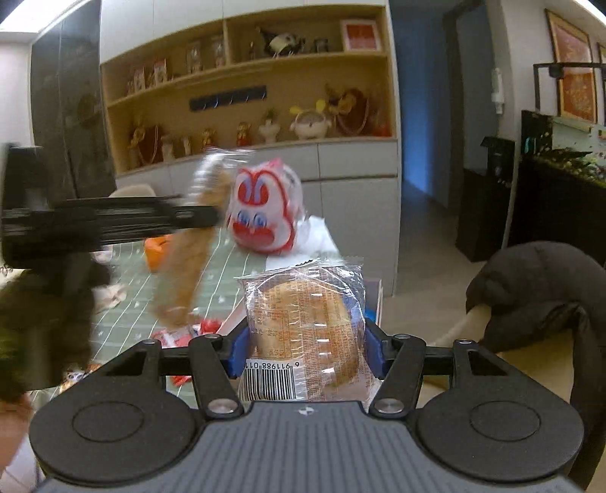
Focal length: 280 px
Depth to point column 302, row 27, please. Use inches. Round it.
48 in

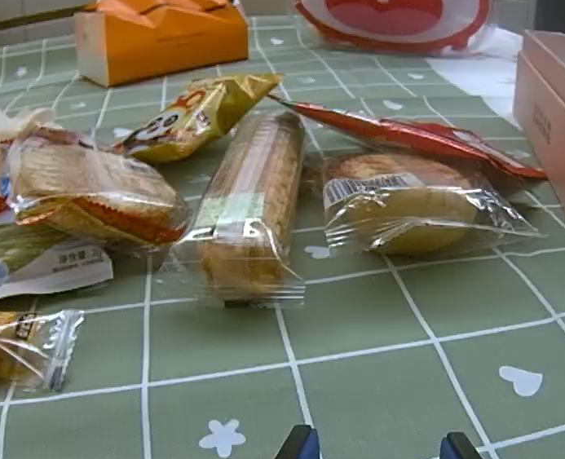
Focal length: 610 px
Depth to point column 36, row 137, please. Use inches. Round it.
11 in

